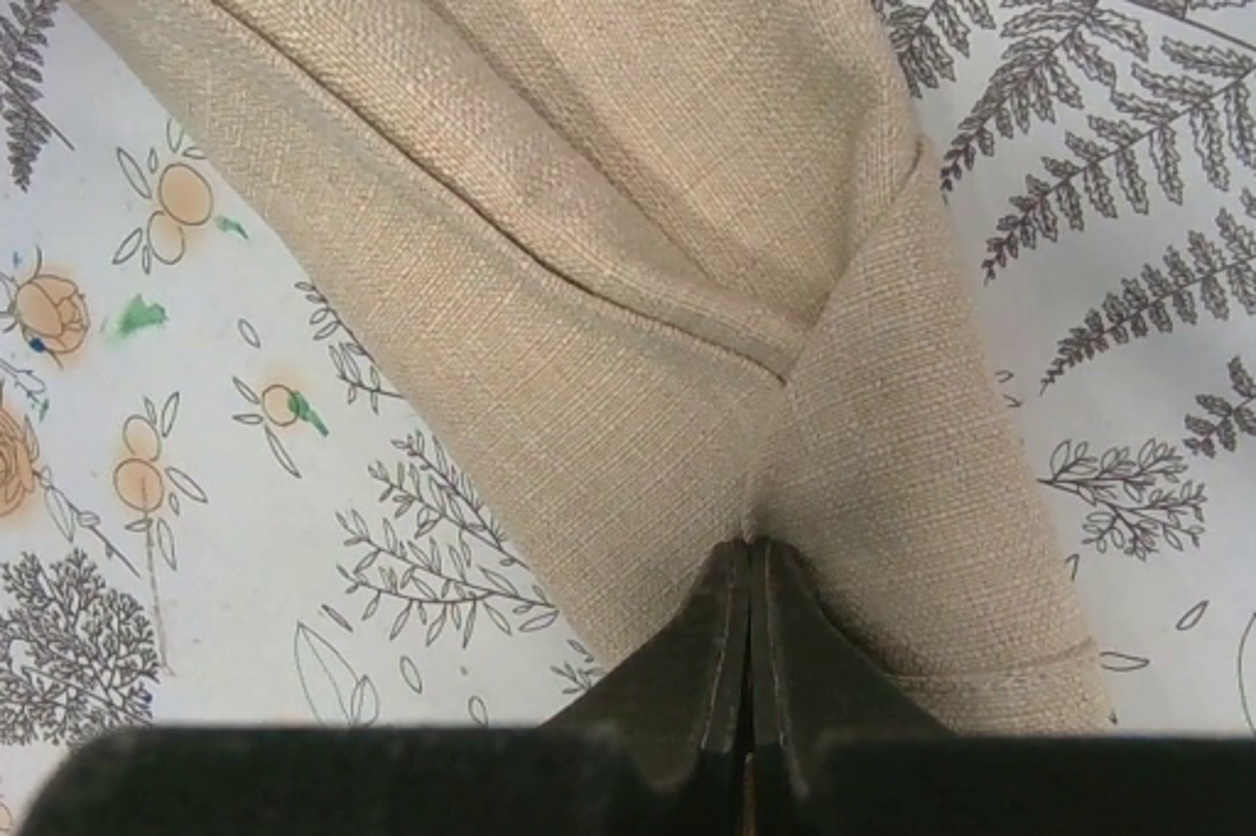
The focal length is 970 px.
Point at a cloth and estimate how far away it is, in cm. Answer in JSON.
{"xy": [567, 114], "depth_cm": 14.4}
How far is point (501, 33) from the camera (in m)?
0.145
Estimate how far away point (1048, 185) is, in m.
0.137
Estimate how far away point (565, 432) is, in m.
0.148
